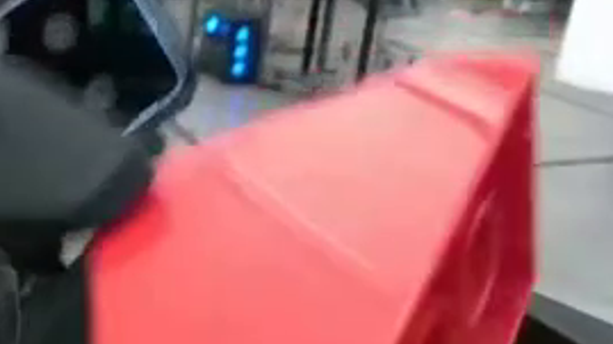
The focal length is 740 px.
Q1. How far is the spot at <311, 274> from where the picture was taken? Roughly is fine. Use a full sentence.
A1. The picture puts the spot at <311, 274> at a depth of 7 cm.

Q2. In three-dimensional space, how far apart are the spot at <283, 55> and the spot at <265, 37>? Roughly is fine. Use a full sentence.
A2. The estimated distance from the spot at <265, 37> to the spot at <283, 55> is 26 cm.

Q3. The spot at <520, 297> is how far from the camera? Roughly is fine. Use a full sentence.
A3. In camera coordinates, the spot at <520, 297> has a depth of 10 cm.

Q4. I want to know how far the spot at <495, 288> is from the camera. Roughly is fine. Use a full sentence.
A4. Measured from the camera, the spot at <495, 288> is 9 cm away.

